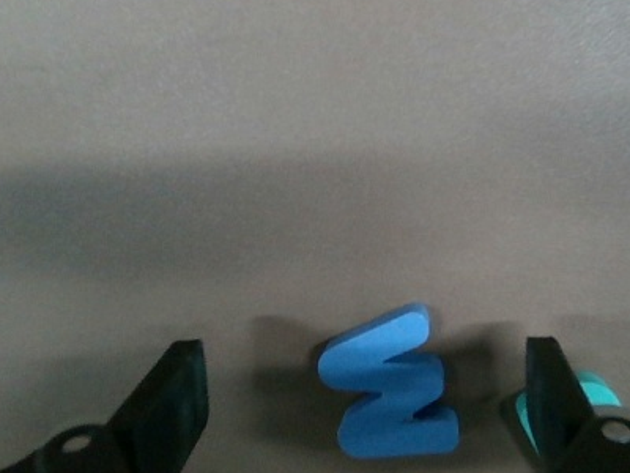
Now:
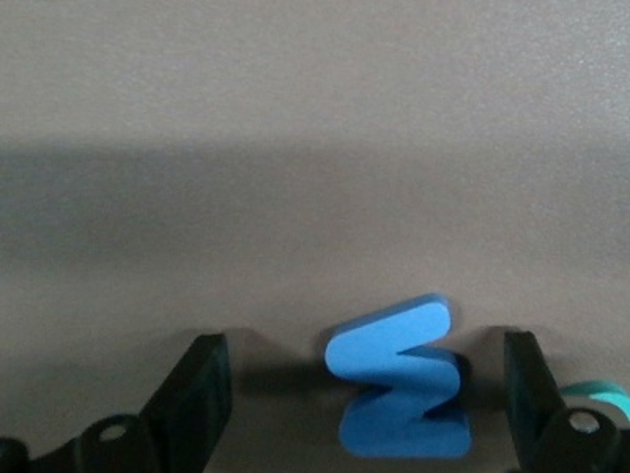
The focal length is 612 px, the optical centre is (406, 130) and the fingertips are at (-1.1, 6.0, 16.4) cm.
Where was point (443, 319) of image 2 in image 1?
[423, 327]
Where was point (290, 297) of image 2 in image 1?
[282, 298]
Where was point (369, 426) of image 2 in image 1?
[364, 430]
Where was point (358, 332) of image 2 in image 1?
[346, 343]
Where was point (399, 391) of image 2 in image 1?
[388, 396]
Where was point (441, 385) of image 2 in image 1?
[427, 387]
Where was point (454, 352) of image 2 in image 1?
[441, 353]
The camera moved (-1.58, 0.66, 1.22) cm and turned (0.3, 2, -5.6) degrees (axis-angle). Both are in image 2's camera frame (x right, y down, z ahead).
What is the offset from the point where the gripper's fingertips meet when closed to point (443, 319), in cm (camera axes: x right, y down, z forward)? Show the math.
Same point in image 1: (423, 327)
Lens distortion: small
Without the rotation = (423, 327) rotated by (-0.3, -2, 5.6) degrees = (382, 330)
Shift in x = 382 − 443 = -61 px
Pixels from centre = 382 − 406 = -24 px
Depth = (focal length × move right − pixels from centre × move ahead) ÷ shift = (612 × (-1.58) − (-24) × 1.22) ÷ (-61) = (-966.96 − (-29.28)) ÷ (-61) = -937.68 ÷ (-61) = 15.4 cm
Right of the camera = (x − centre x) × depth ÷ focal length = (443 − 406) × 15.4 ÷ 612 = 0.9 cm
Down from the camera = (y − centre y) × depth ÷ focal length = (319 − 130) × 15.4 ÷ 612 = 4.8 cm
From the fingertips = (right, down, depth) − fingertips = (0.9, 4.8, 15.4) − (-1.1, 6.0, 16.4) = (2.0, -1.2, -1.0) cm
Between the fingers? maybe
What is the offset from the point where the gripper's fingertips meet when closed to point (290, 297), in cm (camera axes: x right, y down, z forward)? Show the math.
Same point in image 1: (282, 298)
Lens distortion: small
Without the rotation = (282, 298) rotated by (-0.3, -2, 5.6) degrees = (243, 289)
Shift in x = 243 − 290 = -47 px
Pixels from centre = 243 − 406 = -163 px
Depth = (focal length × move right − pixels from centre × move ahead) ÷ shift = (612 × (-1.58) − (-163) × 1.22) ÷ (-47) = (-966.96 − (-198.86)) ÷ (-47) = -768.1 ÷ (-47) = 16.3 cm
Right of the camera = (x − centre x) × depth ÷ focal length = (290 − 406) × 16.3 ÷ 612 = -3.1 cm
Down from the camera = (y − centre y) × depth ÷ focal length = (297 − 130) × 16.3 ÷ 612 = 4.4 cm
From the fingertips = (right, down, depth) − fingertips = (-3.1, 4.4, 16.3) − (-1.1, 6.0, 16.4) = (-2.0, -1.6, -0.1) cm
Between the fingers? maybe
